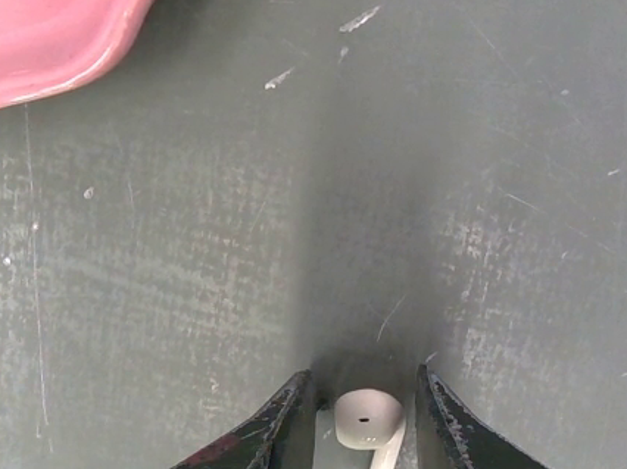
To bring the pink dotted plate @ (13, 25) to the middle of the view, should the image content be dragged left or right?
Answer: right
Should a planner that only sees the left half of the picture be able to grasp the pink dotted plate @ (13, 25)?
Answer: yes
